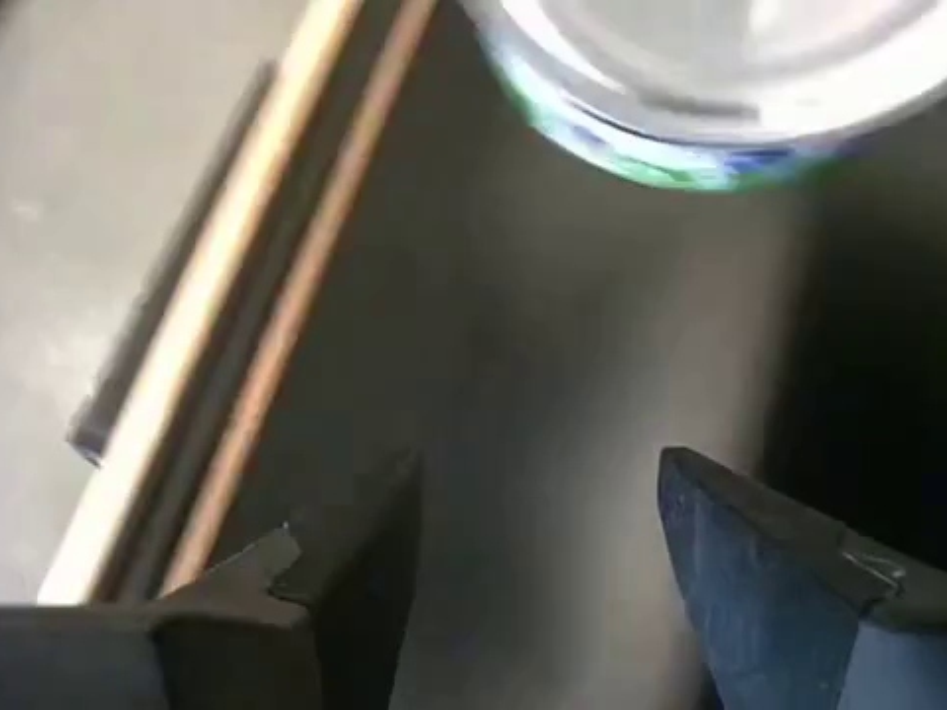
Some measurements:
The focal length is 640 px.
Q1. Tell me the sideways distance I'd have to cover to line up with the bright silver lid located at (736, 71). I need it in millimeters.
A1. 21 millimeters to the right

